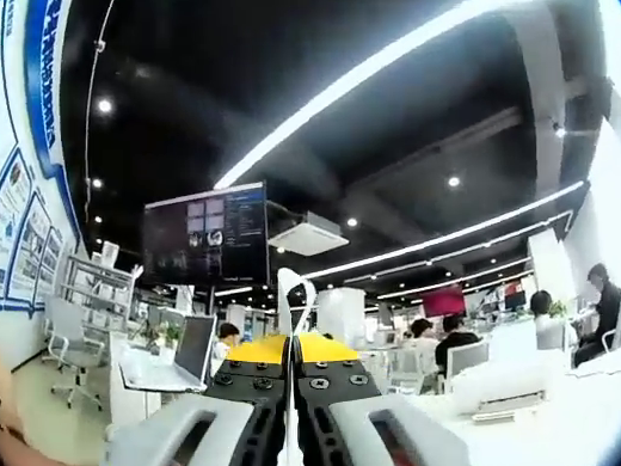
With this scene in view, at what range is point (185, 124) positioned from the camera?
2212mm

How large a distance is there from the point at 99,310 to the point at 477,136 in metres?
6.542

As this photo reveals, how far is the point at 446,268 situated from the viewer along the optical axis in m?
5.557

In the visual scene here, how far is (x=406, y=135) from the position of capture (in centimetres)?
241.2

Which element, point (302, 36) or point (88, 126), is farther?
point (88, 126)

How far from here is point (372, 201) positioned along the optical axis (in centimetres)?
337.2

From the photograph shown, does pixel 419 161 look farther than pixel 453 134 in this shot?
Yes

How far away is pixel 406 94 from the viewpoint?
6.477 ft

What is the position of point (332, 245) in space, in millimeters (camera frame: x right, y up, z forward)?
(336, -191, 3820)

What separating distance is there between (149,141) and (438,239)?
174.75 inches

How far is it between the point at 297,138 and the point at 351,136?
568 millimetres

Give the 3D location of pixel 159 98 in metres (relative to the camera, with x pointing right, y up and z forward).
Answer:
(-1.455, 1.309, 1.871)

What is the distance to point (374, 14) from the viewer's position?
134.5 cm

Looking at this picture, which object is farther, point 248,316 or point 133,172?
point 248,316

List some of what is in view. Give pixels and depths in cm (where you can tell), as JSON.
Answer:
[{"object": "laptop", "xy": [178, 355], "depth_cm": 82.1}, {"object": "dark screen", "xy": [207, 235], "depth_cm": 85.5}, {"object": "sheet", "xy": [290, 289]}]

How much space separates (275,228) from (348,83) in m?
2.551

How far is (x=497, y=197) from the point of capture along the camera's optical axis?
10.260ft

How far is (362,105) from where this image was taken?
83.96 inches
